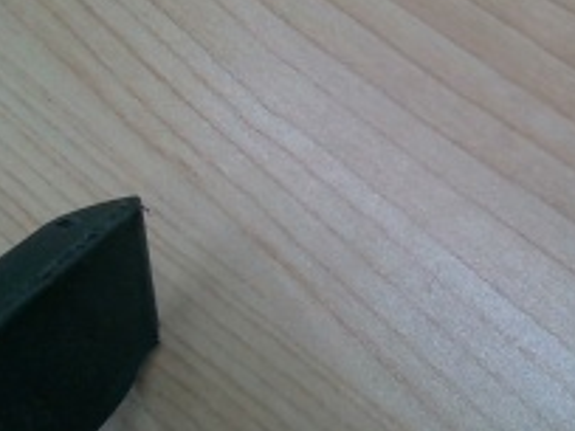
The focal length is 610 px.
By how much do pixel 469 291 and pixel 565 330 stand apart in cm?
1.7

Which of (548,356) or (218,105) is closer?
(548,356)

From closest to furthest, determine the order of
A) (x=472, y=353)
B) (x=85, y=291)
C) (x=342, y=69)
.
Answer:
(x=85, y=291) → (x=472, y=353) → (x=342, y=69)

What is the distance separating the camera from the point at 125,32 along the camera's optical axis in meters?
0.13

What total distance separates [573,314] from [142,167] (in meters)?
0.08

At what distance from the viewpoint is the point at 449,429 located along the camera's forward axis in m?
0.09

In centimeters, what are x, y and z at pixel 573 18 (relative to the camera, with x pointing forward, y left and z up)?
(11.6, -5.8, 4.0)

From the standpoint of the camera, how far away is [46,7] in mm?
137

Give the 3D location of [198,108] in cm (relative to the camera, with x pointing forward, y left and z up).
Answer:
(12.1, 1.6, 2.1)

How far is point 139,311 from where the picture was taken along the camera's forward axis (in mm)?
86

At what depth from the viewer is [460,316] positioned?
0.319 feet

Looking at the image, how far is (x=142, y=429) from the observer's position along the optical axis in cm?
10.0

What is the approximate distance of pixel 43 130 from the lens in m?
0.12

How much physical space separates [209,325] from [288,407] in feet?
0.06

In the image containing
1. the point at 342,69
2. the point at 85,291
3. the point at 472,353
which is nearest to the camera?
the point at 85,291

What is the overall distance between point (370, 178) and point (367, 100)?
17mm

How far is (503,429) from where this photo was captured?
90mm

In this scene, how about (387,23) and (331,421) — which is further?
(387,23)

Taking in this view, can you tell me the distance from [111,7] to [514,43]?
0.276ft

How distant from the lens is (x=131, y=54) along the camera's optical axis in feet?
0.42

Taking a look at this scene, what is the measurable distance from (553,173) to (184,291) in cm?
6.7

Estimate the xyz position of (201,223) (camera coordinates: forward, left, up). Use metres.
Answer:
(0.111, 0.014, -0.001)

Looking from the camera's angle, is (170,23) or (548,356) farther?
(170,23)
